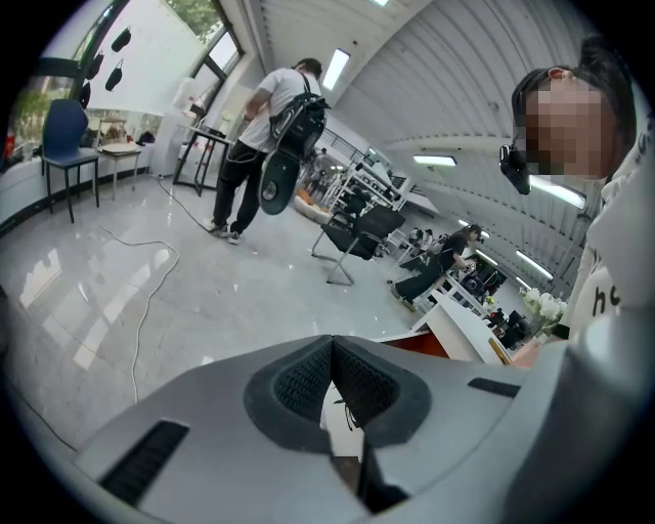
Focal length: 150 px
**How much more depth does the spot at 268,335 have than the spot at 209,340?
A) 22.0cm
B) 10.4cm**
A) 22.0cm

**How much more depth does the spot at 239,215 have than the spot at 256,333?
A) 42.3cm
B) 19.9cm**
A) 42.3cm

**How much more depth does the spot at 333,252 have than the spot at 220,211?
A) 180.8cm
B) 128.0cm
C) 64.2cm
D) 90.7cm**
B) 128.0cm

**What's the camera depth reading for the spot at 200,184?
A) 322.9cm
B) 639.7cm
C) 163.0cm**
C) 163.0cm

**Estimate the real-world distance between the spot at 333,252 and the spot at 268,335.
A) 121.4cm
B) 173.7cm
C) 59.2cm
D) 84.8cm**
B) 173.7cm

